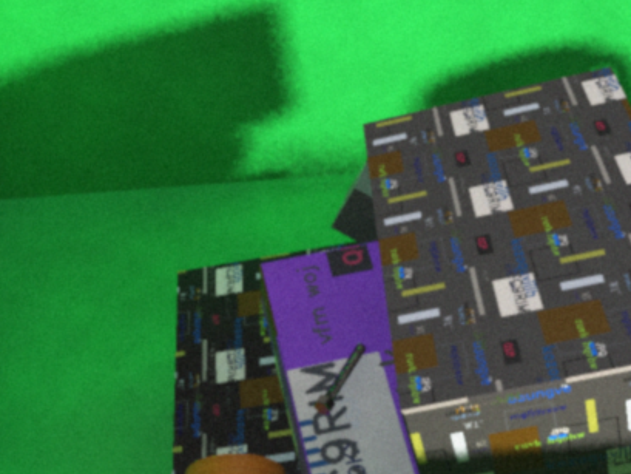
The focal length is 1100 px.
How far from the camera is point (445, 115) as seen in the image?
0.437 metres

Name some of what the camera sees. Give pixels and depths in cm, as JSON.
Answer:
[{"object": "box", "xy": [363, 417], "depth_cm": 39.8}, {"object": "bolt", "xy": [338, 382], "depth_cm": 39.5}]

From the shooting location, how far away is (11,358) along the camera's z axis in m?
0.606

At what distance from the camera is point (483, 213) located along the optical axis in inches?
15.10

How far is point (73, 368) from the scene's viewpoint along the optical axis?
60.0 centimetres

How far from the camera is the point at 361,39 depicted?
62.5 centimetres

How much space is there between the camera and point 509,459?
336mm

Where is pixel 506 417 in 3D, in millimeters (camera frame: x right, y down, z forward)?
(56, 53, 324)

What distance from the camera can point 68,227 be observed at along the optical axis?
0.675 metres

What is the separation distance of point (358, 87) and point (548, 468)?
1.154 ft

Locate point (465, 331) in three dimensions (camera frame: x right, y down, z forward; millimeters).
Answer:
(46, 29, 341)

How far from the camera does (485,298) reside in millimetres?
350

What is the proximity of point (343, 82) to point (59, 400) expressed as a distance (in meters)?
0.242

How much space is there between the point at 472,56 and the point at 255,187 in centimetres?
15.8
